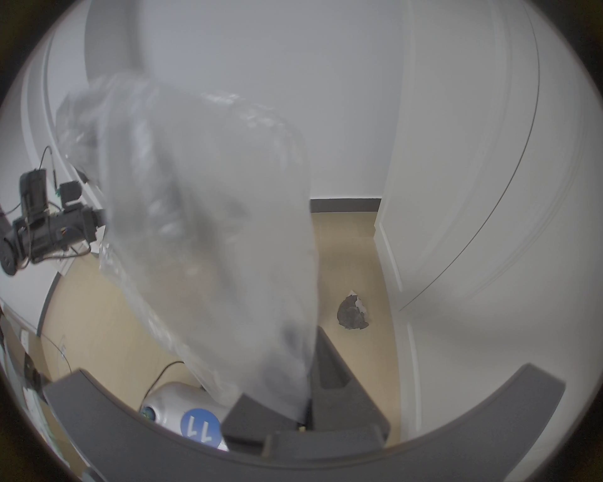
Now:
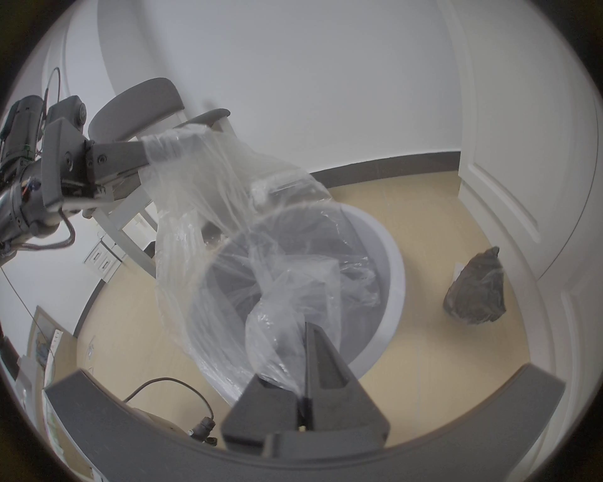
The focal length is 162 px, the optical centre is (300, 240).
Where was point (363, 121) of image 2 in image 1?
[310, 171]
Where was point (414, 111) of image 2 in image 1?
[352, 168]
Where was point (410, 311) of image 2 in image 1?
[317, 317]
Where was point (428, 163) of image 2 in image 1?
[358, 205]
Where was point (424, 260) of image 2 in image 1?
[332, 285]
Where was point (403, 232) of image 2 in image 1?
[323, 264]
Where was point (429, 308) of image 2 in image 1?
[329, 316]
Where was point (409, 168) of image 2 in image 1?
[342, 207]
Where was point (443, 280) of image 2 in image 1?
[341, 299]
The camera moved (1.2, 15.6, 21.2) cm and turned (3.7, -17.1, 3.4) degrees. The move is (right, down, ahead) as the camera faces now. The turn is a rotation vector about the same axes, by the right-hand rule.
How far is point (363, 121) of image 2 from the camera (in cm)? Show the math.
Match in image 1: (310, 171)
Lens distortion: too large to triangulate
Depth by eye ≈ 50.4 cm
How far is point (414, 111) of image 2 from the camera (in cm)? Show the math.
Match in image 1: (352, 168)
Lens distortion: too large to triangulate
Depth by eye ≈ 41.8 cm
